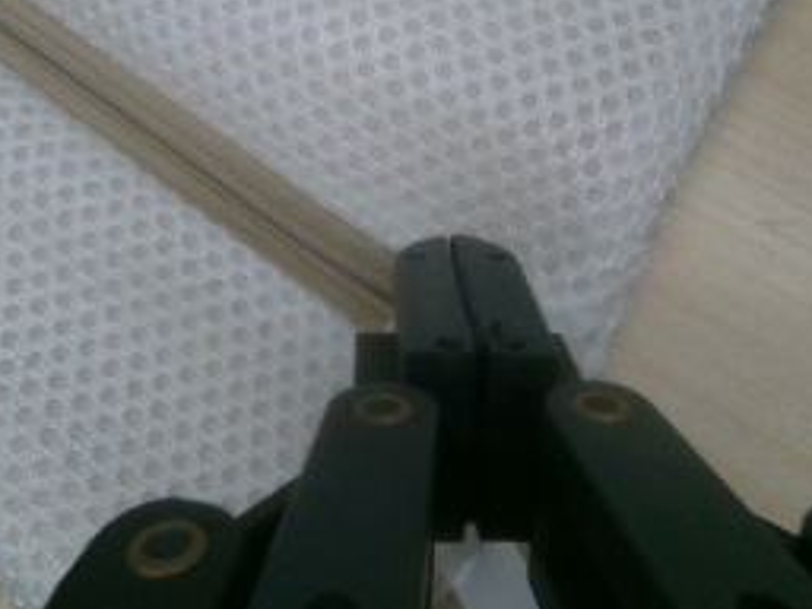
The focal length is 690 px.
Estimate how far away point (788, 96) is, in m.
0.111
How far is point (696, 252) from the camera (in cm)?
11.1
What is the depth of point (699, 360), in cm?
10.9
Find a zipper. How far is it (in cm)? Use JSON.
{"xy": [191, 160], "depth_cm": 10.7}
